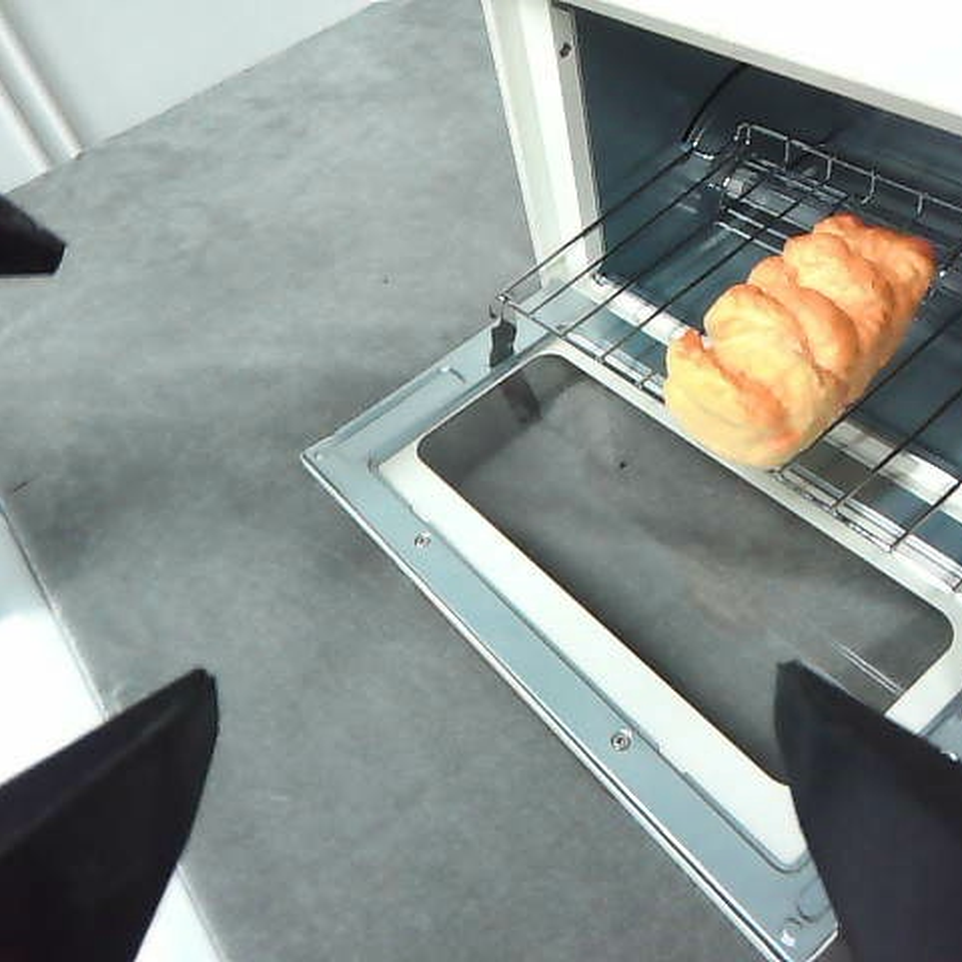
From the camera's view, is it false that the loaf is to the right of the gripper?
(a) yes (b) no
(b)
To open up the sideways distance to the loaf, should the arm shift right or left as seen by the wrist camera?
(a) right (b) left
(b)
